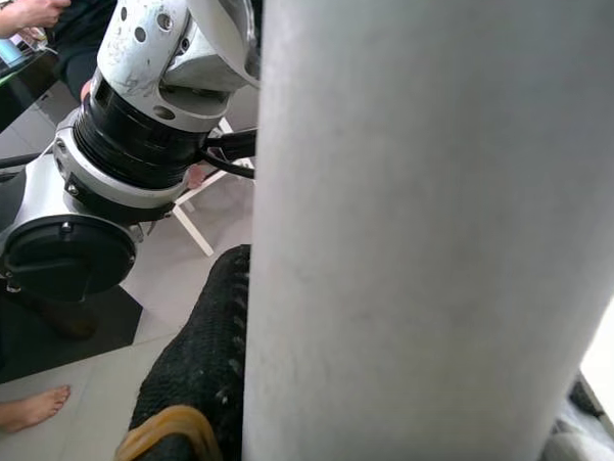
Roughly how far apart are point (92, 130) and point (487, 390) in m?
0.19

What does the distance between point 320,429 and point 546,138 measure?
47mm

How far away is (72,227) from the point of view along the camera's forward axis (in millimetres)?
202

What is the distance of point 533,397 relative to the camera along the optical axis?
56mm

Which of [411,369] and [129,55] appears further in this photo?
[129,55]

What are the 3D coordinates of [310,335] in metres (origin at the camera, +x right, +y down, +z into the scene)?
(0.000, 0.014, 0.055)

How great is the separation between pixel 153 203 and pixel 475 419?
0.20 meters

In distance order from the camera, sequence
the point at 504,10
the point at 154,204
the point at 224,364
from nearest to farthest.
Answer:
the point at 504,10
the point at 224,364
the point at 154,204

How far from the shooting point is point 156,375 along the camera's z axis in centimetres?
6.5

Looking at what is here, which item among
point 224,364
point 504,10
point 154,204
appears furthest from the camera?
point 154,204

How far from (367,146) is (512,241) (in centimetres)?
1.9

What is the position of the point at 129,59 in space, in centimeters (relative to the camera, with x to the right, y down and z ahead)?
(-6.8, -6.5, 15.4)

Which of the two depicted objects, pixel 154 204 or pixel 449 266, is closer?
pixel 449 266

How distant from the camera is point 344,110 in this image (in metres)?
0.05

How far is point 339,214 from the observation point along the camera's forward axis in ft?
0.16

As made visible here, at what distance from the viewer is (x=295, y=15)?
0.05 metres

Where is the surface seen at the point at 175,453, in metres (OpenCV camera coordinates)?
(-0.019, 0.033, 0.059)

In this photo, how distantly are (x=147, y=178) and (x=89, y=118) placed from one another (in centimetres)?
3.6

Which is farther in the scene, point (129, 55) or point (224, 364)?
point (129, 55)

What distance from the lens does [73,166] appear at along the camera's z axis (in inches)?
7.48

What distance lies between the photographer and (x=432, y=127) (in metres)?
0.04

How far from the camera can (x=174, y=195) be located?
0.22m
